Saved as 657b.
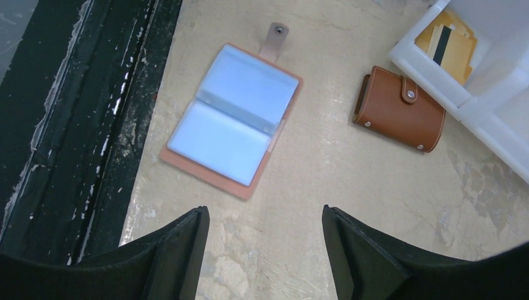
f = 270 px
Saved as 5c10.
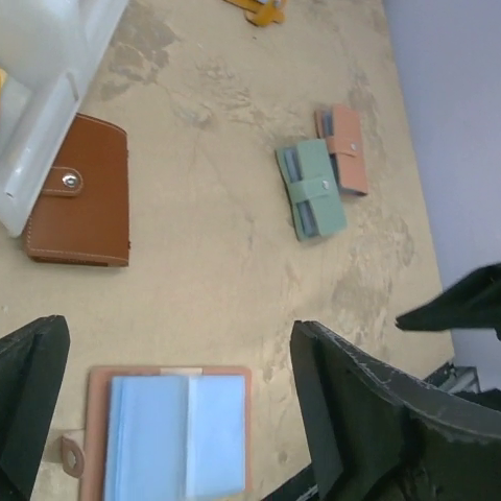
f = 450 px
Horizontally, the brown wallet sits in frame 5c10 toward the left.
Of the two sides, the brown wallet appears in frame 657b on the right.
